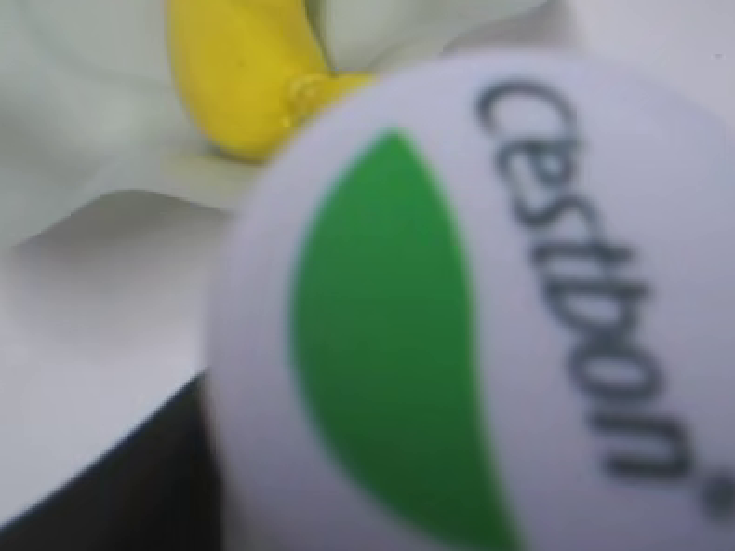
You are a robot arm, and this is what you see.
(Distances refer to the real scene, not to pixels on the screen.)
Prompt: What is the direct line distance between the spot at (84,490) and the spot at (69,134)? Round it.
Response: about 0.17m

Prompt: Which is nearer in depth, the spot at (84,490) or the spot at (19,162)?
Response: the spot at (84,490)

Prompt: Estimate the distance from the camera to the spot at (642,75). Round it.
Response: about 0.24m

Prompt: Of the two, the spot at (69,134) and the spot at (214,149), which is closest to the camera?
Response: the spot at (214,149)

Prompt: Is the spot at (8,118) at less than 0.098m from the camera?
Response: no

